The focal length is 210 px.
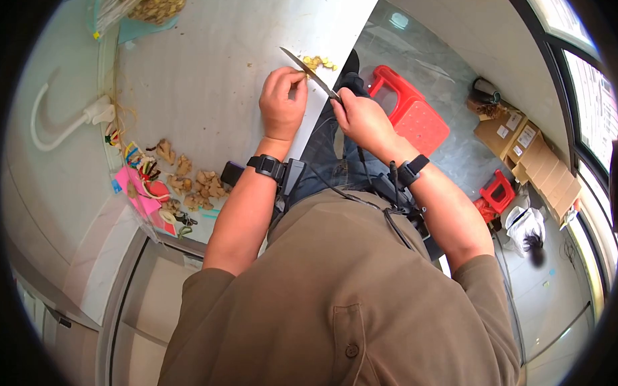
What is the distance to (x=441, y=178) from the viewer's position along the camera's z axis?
28.2 centimetres

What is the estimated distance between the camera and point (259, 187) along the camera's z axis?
1.158ft

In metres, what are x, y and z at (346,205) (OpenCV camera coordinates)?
(0.056, 0.018, 0.300)

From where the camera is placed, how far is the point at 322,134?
26.13 inches

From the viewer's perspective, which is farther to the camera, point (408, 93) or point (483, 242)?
point (408, 93)

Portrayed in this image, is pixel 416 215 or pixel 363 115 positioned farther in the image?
pixel 416 215

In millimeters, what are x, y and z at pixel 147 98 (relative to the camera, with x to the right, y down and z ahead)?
(-421, -239, 366)

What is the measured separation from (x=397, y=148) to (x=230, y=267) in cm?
33.7

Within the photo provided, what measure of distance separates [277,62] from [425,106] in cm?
69.0

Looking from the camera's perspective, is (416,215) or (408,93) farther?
(408,93)

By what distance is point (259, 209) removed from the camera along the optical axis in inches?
13.82

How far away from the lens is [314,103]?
40.1 cm

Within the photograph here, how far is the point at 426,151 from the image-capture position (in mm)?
871

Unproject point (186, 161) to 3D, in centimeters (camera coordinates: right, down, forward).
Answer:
(-33.2, -8.2, 48.1)

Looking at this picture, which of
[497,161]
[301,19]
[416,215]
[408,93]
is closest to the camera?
[301,19]

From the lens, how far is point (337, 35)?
30.1cm

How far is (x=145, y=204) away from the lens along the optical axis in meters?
0.57

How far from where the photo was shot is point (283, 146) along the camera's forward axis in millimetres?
379

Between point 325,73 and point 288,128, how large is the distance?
0.14 meters

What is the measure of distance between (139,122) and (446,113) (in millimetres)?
1735

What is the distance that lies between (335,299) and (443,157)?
1726 millimetres

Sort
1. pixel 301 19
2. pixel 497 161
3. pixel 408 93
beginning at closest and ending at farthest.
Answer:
pixel 301 19 → pixel 408 93 → pixel 497 161

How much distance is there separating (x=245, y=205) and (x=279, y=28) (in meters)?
0.34
